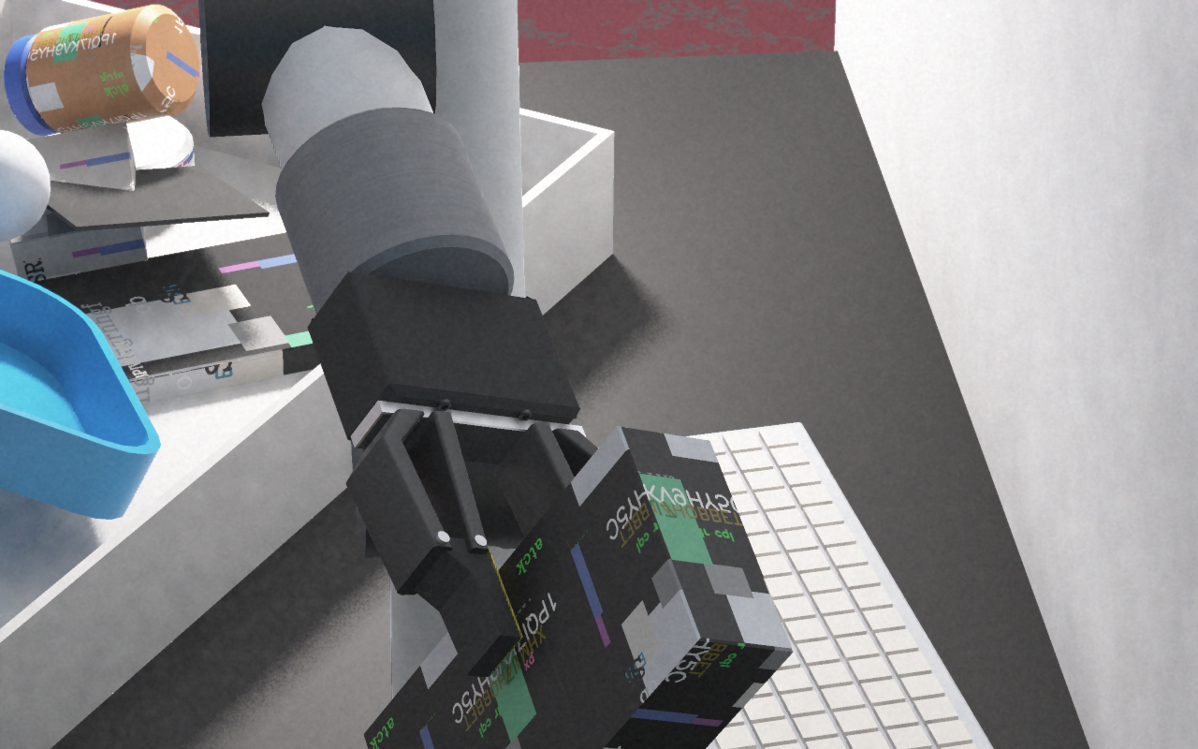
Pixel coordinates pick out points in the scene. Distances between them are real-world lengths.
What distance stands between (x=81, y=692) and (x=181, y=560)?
8.7 cm

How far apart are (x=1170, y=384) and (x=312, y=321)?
16.19 inches

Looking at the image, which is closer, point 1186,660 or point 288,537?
point 1186,660

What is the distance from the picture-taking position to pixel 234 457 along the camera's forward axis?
194.5cm

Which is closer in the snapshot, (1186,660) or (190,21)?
(1186,660)

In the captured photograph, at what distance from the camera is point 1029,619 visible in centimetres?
195.8

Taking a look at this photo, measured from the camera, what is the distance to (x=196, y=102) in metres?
2.36

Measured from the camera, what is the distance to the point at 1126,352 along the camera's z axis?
5.762 ft

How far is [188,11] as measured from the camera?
4.16m

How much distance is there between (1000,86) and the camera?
2002mm

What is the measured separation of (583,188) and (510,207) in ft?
1.88

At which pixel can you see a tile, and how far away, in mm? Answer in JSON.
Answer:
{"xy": [152, 200], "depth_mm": 2182}

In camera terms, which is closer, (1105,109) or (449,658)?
(449,658)

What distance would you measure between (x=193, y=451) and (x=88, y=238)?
0.17 m

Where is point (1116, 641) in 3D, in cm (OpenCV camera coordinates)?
(22.6, 11.7, 180.2)

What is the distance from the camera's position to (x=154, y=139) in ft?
7.55

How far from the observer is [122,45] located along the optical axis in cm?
221.8

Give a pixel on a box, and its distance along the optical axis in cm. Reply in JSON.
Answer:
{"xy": [613, 618], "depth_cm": 131.5}

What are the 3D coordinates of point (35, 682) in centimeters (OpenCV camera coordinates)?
(-25.0, 13.7, 183.3)
